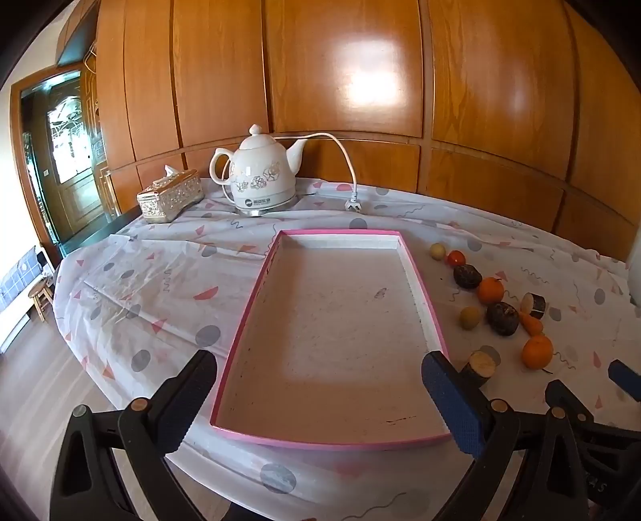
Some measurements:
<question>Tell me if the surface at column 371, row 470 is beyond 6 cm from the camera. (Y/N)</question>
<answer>Y</answer>
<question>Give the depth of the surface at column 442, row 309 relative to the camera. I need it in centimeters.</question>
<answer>27.4 cm</answer>
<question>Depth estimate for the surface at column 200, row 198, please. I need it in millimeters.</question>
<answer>635 mm</answer>
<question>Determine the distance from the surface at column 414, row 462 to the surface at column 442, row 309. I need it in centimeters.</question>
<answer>18.6 cm</answer>
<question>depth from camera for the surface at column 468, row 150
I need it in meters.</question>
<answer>0.410 m</answer>
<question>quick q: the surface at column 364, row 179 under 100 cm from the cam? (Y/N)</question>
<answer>Y</answer>
